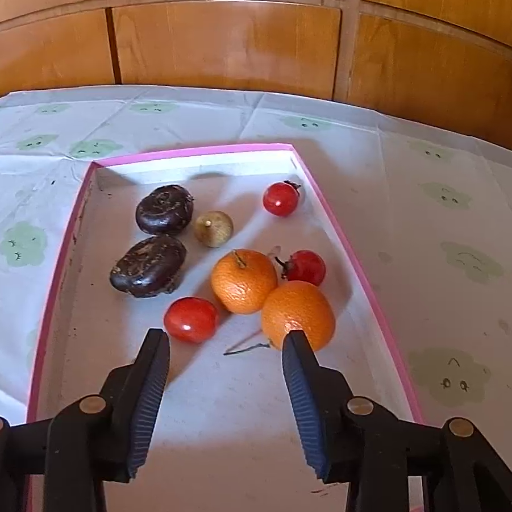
Up or down in the image: which way must the small tan round fruit @ (212, 228) move to reach the shallow pink-rimmed tray @ (225, 487)?
down
Which way must the orange @ (294, 305) move to reach the small tan round fruit @ (212, 228), left or right?
left
In the frame, which way do you look from the shallow pink-rimmed tray @ (225, 487) to find the orange @ (294, 305): down or up?
up
Does the small tan round fruit @ (212, 228) have a width smaller than 2 in? Answer yes or no.
yes
To get the shallow pink-rimmed tray @ (225, 487) over to the small tan round fruit @ (212, 228), would it have to move closer to the camera or farther from the camera?
farther
